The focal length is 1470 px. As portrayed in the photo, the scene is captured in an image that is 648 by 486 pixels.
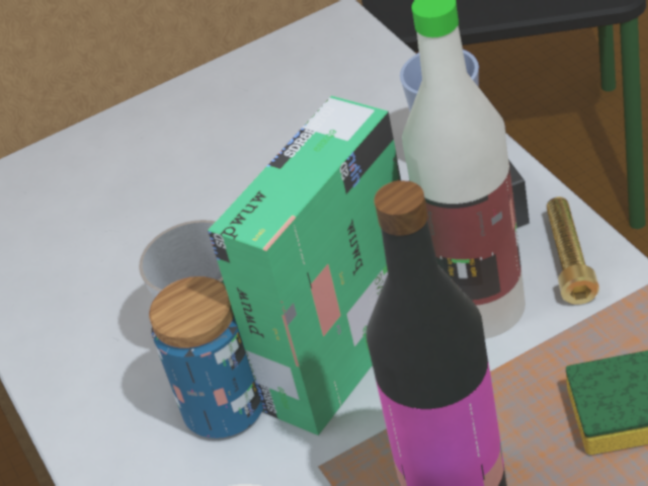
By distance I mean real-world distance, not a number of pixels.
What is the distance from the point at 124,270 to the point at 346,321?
0.278 m

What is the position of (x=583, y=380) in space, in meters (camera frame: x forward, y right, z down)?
(1.105, 0.194, 0.103)

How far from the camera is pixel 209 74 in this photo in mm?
1518

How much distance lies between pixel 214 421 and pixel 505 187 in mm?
287

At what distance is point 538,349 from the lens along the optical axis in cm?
117.0

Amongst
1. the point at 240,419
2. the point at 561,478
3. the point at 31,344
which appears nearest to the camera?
the point at 561,478

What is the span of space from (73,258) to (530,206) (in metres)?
0.417

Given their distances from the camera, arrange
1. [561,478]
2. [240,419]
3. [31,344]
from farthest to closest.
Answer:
[31,344] > [240,419] > [561,478]

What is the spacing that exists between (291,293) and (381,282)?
13.0 cm

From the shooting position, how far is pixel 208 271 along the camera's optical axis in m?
1.235

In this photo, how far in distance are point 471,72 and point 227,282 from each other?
1.141 ft

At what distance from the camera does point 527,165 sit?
1331 mm

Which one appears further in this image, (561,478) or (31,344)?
(31,344)

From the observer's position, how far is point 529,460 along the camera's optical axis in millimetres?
1094

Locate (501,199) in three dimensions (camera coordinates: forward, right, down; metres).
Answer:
(1.104, 0.133, -0.032)

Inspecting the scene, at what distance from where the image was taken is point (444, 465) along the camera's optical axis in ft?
3.248

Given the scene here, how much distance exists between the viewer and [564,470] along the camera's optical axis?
108.2 centimetres

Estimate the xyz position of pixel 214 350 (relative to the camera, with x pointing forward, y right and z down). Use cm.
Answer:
(109.1, -8.1, 8.0)

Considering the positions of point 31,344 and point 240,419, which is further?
point 31,344

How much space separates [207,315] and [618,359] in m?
0.311

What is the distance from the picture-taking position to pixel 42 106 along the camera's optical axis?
4.811ft

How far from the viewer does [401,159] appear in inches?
53.84
